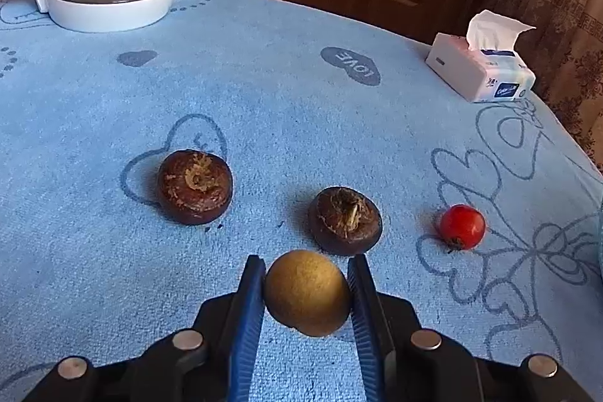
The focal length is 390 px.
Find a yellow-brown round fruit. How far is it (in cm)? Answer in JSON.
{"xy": [308, 298], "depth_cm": 10.5}
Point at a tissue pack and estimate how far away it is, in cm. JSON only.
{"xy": [479, 63], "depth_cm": 39.8}
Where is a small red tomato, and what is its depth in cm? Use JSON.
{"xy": [462, 224], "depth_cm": 21.9}
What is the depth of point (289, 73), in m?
0.334
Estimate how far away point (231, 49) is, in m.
0.340
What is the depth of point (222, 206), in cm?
19.0
